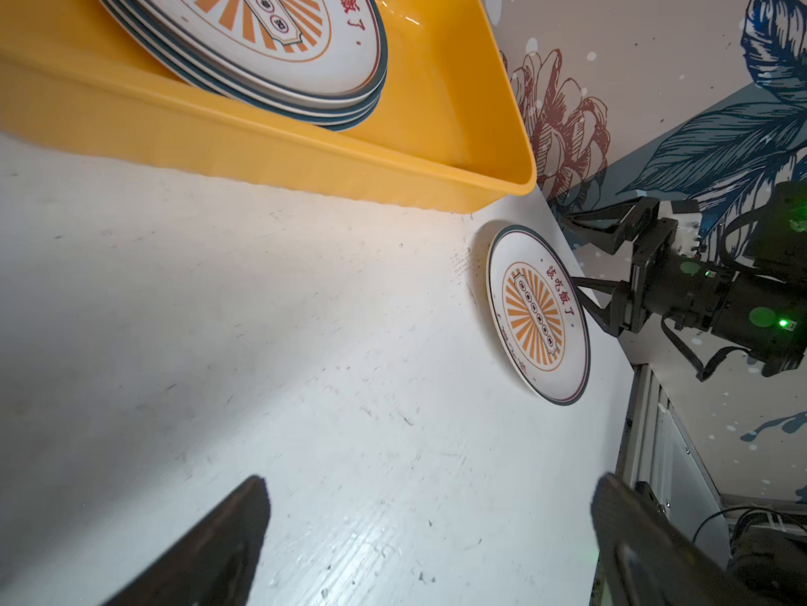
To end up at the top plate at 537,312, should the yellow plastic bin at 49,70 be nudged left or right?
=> Right
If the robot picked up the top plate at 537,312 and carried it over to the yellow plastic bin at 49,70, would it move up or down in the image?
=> Up
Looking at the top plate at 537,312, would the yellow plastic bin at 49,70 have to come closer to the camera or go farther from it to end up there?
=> Farther
